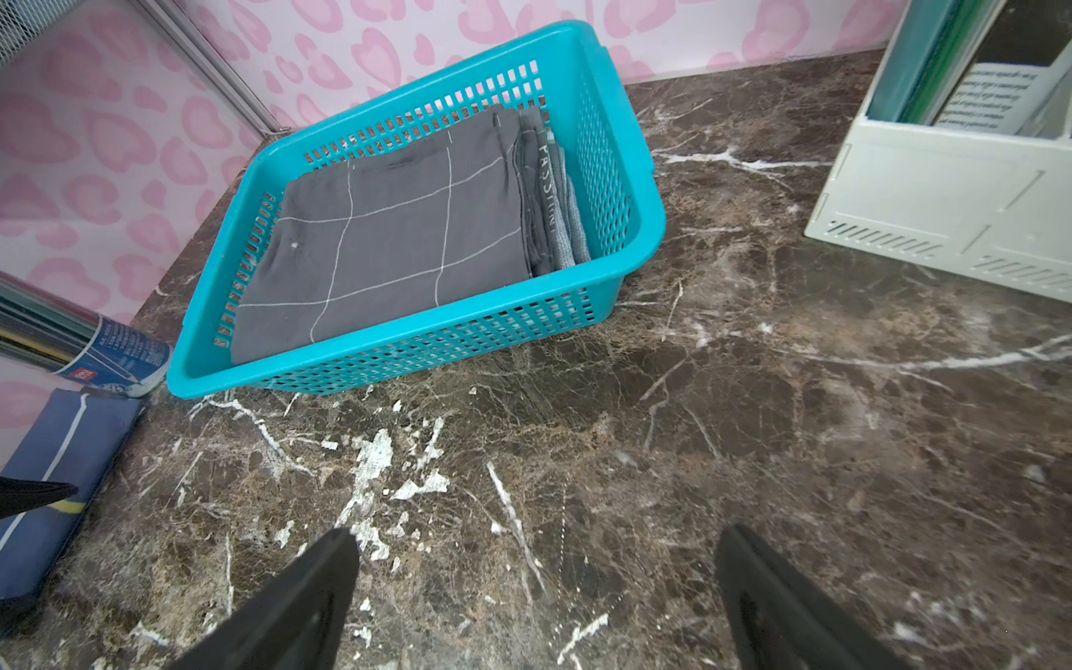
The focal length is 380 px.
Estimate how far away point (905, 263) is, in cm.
26.0
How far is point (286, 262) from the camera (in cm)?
31.6
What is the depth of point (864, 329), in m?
0.25
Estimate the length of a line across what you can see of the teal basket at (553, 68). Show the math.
Actual span ≈ 35.7 cm
Opposite edges: (180, 335), (646, 144)
Apparent span = √((646 − 180)² + (335 − 144)²) = 504 px
